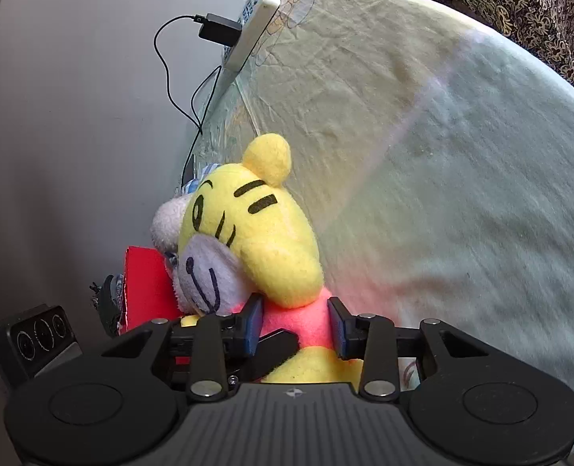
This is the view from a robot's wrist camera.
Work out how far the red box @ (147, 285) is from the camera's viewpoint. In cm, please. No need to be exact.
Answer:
Close to 40cm.
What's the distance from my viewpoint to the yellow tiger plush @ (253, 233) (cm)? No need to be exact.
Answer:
About 14cm.
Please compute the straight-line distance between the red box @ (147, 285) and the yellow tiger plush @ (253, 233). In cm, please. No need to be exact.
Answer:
Straight line: 33cm.
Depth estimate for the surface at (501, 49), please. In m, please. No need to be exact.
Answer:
0.11m from the camera.
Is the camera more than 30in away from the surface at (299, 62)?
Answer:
no
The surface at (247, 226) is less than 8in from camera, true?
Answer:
yes
